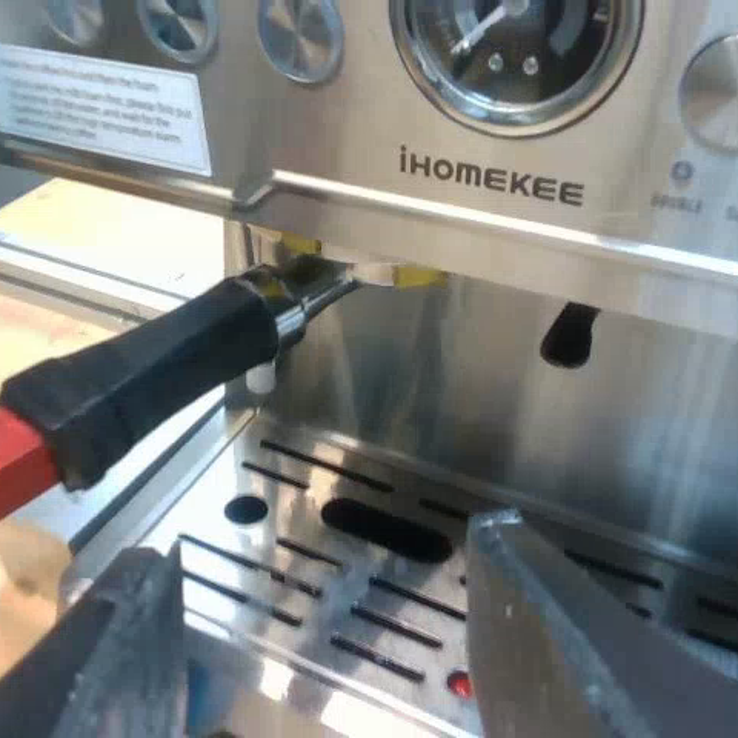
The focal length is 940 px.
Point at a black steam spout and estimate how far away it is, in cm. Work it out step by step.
Location: (568, 331)
Endpoints: (549, 330), (591, 340)
Span in pixels = √((591 − 549)² + (340 − 330)²) = 43 px
True span ≈ 1.2 cm
Distance from the camera = focal length × true span ÷ span in pixels = 940 × 1.2 ÷ 43 = 26.2 cm
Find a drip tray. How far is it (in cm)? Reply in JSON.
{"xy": [309, 569], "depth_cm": 36.4}
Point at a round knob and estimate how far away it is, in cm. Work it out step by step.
Location: (732, 85)
Endpoints: (731, 33), (731, 154)
Span in pixels = 154 − 33 = 121 px
True span ≈ 2.0 cm
Distance from the camera = focal length × true span ÷ span in pixels = 940 × 2.0 ÷ 121 = 15.5 cm
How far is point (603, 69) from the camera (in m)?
0.17
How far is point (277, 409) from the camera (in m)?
0.44
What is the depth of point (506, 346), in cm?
35.2
